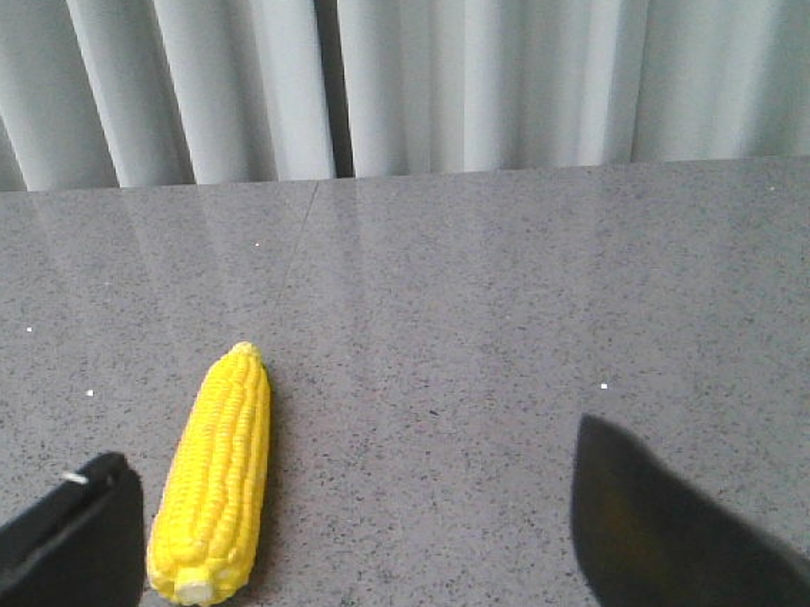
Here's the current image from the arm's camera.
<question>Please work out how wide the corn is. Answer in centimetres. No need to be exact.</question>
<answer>Edge to edge, the corn spans 5 cm.</answer>
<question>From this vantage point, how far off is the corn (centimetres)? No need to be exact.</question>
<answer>The estimated depth of the corn from the camera is 31 cm.</answer>
